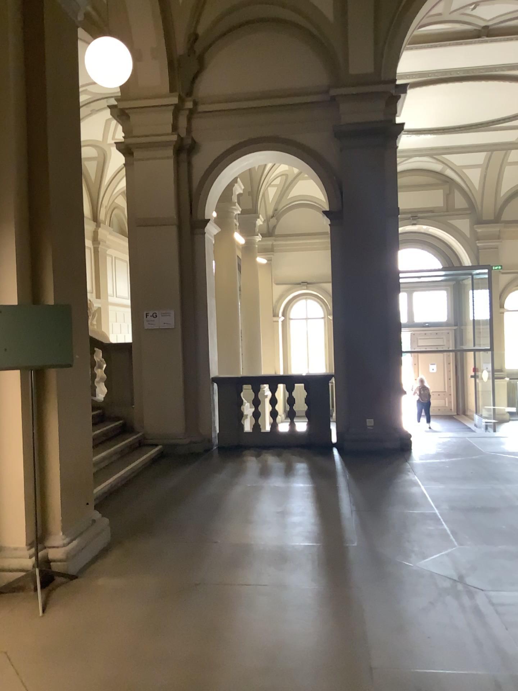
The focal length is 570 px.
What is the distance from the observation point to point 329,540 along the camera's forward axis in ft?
13.9

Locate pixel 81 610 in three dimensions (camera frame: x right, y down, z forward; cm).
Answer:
(-101, 156, 329)

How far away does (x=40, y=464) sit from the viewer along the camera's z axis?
3.76 metres

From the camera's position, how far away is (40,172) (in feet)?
12.7

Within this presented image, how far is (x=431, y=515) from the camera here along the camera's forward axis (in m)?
4.68

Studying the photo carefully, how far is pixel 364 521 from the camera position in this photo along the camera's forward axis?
462cm

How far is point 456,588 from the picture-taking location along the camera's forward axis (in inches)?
135

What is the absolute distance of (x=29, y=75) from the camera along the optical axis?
151 inches

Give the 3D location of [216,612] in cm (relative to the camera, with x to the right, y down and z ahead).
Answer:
(-24, 154, 322)

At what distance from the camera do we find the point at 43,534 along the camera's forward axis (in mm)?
3811

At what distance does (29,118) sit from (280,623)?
350cm

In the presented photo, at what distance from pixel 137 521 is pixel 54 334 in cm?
194

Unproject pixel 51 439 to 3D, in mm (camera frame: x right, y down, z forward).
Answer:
(-1359, 671, 3773)

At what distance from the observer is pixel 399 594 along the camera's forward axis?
3.38m

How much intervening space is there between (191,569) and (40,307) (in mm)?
1978

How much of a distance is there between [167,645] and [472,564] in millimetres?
2049
